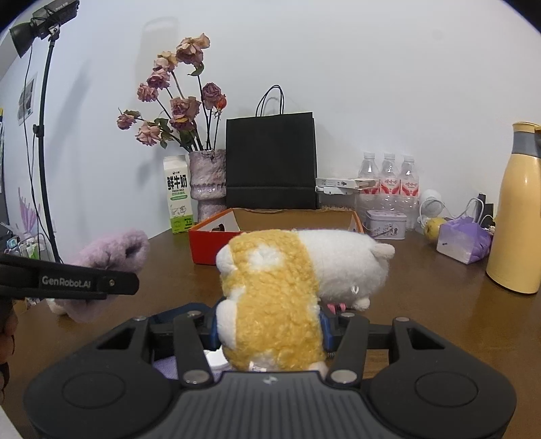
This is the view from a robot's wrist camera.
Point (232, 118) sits 74.1 cm from the camera.
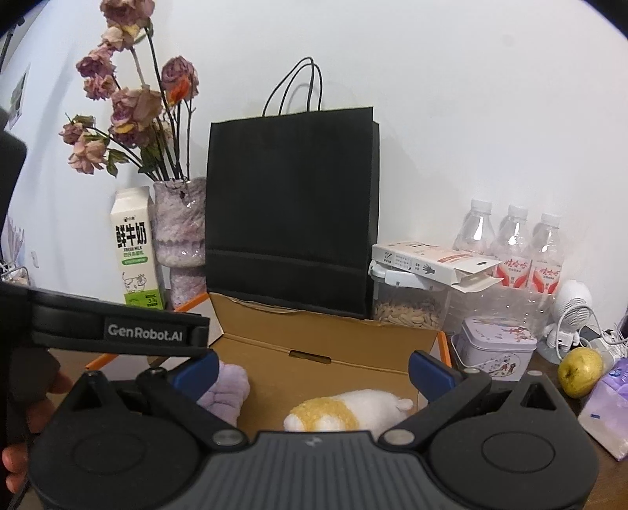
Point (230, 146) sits 37.6 cm from the camera.
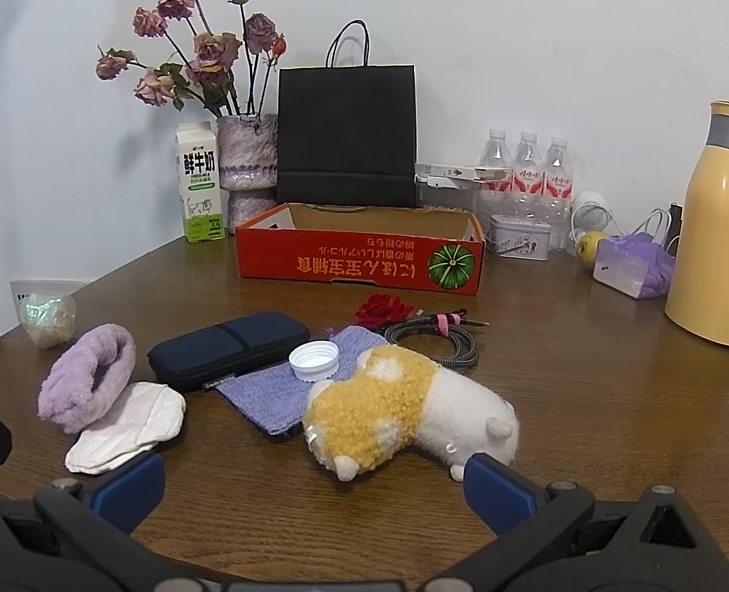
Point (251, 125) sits 79.5 cm from the camera.
